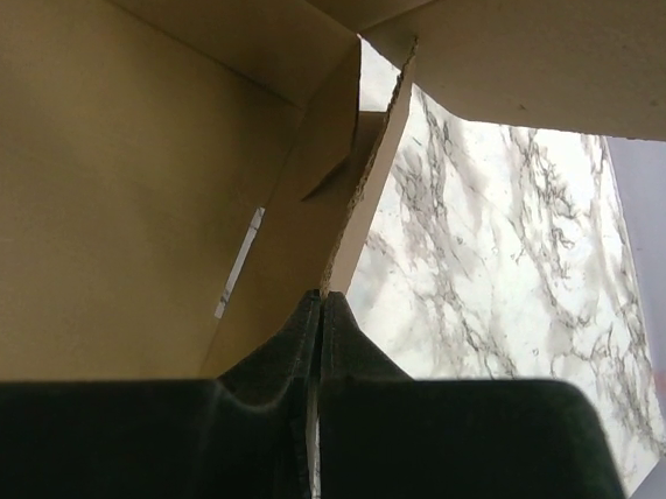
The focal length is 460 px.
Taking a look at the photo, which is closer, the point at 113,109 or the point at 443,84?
the point at 443,84

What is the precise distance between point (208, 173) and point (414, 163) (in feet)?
0.502

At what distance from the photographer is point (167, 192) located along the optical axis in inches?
8.83

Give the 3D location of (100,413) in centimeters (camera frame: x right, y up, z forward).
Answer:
(-1.6, -1.2, 3.3)

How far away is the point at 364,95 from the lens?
0.996ft

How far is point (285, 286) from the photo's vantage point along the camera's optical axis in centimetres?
20.5

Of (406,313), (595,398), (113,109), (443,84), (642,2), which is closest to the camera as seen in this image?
(642,2)

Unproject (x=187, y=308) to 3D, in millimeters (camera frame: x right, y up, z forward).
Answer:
(-72, -29, 228)

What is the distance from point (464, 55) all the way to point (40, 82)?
178 millimetres

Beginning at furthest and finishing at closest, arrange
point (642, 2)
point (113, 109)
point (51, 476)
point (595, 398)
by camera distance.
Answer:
point (595, 398), point (113, 109), point (642, 2), point (51, 476)

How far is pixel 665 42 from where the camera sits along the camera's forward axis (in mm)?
98

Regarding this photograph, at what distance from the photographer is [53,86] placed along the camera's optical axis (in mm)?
200

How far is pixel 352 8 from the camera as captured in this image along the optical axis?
181 mm

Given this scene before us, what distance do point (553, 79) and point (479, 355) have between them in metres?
0.265

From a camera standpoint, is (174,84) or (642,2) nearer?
(642,2)

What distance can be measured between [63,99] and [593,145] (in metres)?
0.436

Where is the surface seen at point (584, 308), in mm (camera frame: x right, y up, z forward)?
(241, -56, 429)

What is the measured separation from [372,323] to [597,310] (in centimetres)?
26.6

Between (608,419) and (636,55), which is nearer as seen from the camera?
(636,55)

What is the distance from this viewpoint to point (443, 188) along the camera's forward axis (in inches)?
13.33

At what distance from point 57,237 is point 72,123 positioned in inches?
2.02

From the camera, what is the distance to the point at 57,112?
0.661ft

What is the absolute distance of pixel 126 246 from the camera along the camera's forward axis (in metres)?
0.215
